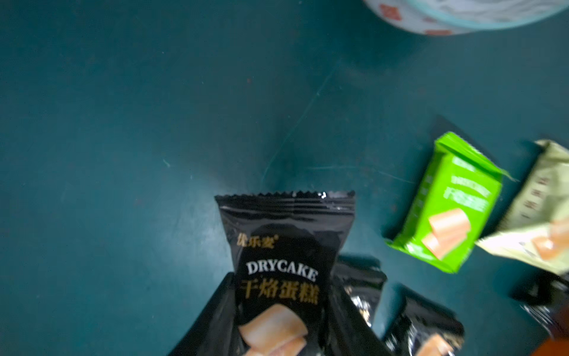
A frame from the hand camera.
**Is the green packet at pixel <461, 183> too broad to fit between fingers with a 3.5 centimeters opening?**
yes

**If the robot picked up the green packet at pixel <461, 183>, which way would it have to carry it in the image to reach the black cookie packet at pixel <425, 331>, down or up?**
down

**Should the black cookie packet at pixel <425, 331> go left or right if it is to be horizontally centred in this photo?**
left

